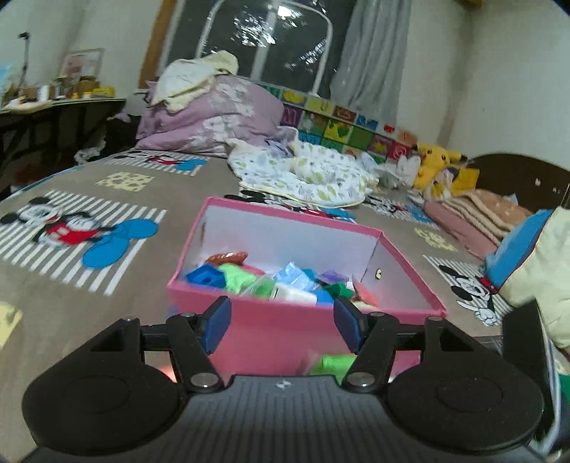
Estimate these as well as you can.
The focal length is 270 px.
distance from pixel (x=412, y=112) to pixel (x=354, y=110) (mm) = 507
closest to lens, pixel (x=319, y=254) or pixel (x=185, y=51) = pixel (x=319, y=254)
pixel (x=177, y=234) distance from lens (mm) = 460
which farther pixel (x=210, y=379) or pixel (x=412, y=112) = pixel (x=412, y=112)
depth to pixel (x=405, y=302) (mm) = 320
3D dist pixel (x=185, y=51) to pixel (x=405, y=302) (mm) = 1809
